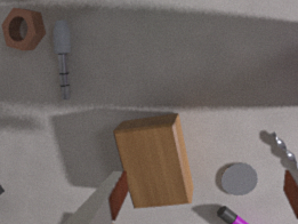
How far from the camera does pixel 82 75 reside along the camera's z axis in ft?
0.633

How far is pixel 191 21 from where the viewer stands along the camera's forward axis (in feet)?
0.560

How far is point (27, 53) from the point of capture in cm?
19.8

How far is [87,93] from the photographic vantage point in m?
0.195

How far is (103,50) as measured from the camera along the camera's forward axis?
186mm

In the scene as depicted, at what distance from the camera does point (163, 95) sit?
18.5 cm

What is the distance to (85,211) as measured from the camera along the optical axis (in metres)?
0.095

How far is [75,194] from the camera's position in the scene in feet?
0.714
